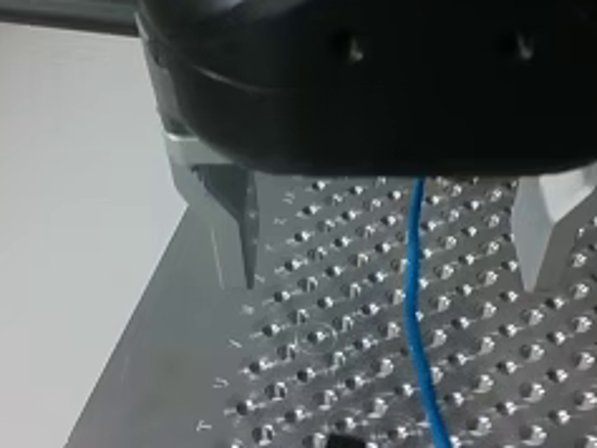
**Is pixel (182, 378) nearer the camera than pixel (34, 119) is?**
yes

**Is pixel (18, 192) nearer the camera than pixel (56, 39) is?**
yes

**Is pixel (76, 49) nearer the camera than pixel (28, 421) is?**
no

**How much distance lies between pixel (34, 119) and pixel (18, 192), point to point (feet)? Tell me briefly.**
A straight line from pixel (34, 119) to pixel (18, 192) would be 0.8 feet long.

